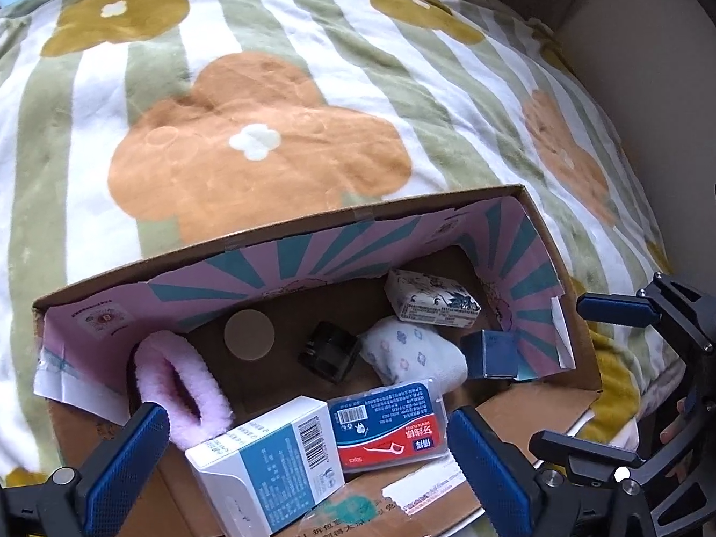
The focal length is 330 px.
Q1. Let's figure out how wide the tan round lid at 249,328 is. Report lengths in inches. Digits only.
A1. 1.4

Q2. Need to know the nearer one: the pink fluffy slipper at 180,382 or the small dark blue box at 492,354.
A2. pink fluffy slipper

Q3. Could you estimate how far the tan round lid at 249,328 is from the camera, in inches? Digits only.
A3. 8.9

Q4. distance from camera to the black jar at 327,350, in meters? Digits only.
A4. 0.228

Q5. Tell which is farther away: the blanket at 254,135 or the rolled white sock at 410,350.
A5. blanket

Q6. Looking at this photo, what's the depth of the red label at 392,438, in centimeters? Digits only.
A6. 20.2

